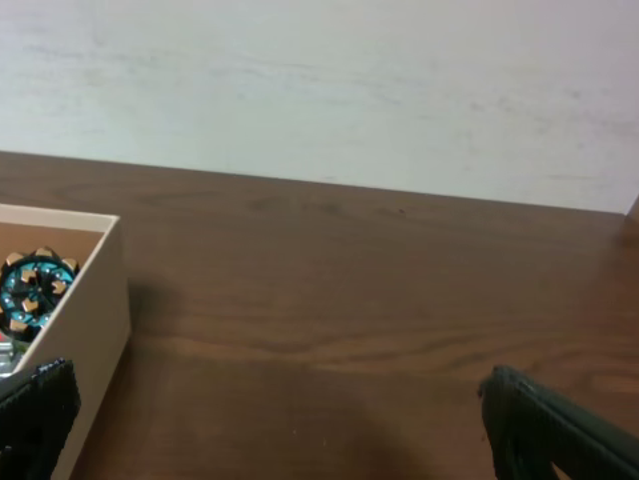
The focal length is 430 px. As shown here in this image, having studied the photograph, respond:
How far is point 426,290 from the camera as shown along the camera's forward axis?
0.427 m

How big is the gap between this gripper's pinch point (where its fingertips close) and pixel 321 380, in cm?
22.5

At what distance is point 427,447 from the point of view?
0.914 ft

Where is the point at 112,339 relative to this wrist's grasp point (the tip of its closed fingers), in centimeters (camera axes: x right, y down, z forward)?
(-12.4, 3.0, 17.3)

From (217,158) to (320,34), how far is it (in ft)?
0.680

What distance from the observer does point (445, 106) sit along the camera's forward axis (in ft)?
1.892

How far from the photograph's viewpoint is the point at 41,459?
7.9 cm

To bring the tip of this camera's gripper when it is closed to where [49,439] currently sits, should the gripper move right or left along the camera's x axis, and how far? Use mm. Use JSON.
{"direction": "left", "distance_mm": 44}

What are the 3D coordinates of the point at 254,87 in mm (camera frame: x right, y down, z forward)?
(-83, -195, 544)

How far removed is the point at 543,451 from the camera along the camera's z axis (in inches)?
3.21

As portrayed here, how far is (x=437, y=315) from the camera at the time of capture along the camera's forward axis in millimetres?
396

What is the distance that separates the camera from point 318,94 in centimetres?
55.5

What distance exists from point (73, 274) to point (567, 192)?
2.153ft

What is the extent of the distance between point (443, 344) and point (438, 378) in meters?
0.038

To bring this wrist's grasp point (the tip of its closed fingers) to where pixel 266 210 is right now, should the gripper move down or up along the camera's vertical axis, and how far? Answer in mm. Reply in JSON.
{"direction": "up", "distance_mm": 71}

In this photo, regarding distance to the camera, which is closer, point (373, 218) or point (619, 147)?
point (373, 218)

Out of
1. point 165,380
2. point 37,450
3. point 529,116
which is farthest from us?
point 529,116

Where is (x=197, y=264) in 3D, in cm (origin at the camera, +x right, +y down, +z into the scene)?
(-11.7, 2.3, 40.3)

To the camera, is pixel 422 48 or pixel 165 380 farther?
pixel 422 48

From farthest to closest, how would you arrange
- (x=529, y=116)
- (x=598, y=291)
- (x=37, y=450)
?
1. (x=529, y=116)
2. (x=598, y=291)
3. (x=37, y=450)

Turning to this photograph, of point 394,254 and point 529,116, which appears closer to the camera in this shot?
point 394,254

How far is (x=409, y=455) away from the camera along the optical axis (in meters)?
0.271

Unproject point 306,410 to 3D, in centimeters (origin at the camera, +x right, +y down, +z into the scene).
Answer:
(-0.9, 11.2, 28.6)

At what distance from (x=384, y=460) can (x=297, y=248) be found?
23.6cm

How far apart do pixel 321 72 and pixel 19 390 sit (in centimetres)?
52.8

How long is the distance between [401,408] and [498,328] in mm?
141

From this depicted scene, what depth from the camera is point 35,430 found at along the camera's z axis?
0.076 m
